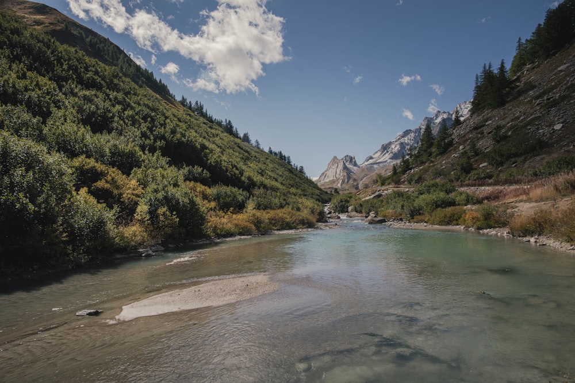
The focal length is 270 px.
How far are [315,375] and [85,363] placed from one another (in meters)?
5.10

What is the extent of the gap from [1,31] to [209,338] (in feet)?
252

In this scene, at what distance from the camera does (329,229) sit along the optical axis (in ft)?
134

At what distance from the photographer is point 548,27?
68438 mm

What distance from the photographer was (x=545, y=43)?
6906 centimetres

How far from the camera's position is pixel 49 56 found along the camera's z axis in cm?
5281

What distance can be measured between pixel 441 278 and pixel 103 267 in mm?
18411

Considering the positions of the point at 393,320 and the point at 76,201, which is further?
the point at 76,201

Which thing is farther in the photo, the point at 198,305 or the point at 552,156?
the point at 552,156

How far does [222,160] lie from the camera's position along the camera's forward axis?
59156 mm

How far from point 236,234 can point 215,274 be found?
18.8 metres

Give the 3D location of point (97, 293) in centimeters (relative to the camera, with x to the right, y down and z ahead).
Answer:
(-802, 430, 1145)

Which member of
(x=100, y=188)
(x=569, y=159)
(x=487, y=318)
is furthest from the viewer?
(x=569, y=159)

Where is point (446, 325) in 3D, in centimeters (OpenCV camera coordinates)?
(450, 379, 768)

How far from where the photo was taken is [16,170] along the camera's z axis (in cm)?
1393

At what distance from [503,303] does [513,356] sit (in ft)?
12.6

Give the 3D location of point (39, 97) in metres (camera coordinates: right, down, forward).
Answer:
(-33.78, -12.87, 37.00)

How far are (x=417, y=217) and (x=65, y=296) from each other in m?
43.1

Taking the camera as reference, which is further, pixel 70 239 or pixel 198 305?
pixel 70 239

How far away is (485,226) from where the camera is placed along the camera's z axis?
93.2ft

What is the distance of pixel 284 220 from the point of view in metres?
42.9

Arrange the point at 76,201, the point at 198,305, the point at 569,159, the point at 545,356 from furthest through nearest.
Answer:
the point at 569,159 → the point at 76,201 → the point at 198,305 → the point at 545,356

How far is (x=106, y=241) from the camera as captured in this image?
18234 mm
